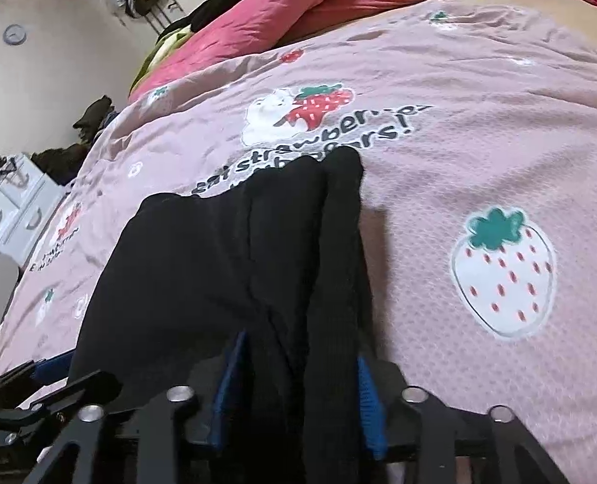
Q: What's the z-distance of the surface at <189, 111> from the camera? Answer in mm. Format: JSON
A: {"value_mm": 502}
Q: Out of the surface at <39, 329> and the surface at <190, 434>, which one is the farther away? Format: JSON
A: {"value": "surface at <39, 329>"}
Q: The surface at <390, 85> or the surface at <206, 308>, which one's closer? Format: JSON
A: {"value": "surface at <206, 308>"}
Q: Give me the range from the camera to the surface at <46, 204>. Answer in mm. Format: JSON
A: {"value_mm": 1279}
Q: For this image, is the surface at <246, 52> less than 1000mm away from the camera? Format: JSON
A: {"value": true}
